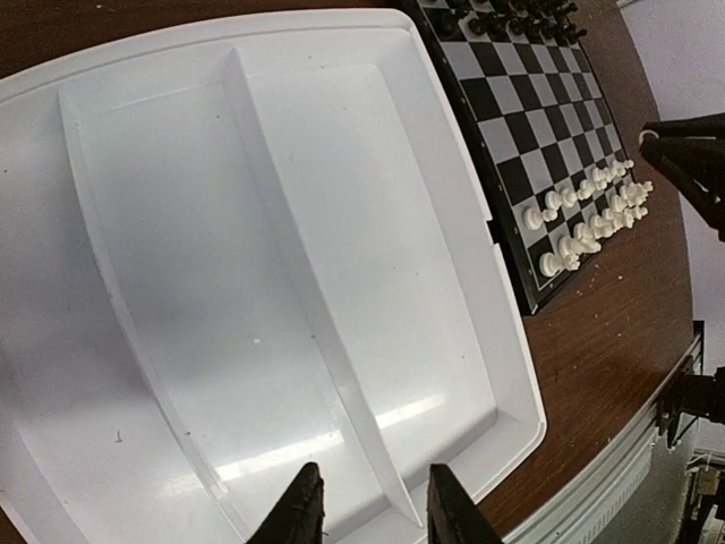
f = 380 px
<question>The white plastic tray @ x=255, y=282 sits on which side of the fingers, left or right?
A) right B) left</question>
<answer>B)</answer>
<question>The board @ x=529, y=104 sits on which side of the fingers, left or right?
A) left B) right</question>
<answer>B)</answer>
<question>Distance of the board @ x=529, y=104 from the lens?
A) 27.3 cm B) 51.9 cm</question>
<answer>A)</answer>
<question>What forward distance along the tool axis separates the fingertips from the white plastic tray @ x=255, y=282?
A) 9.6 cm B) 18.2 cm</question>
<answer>A)</answer>
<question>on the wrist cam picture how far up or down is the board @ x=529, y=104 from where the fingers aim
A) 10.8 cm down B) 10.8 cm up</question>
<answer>B)</answer>
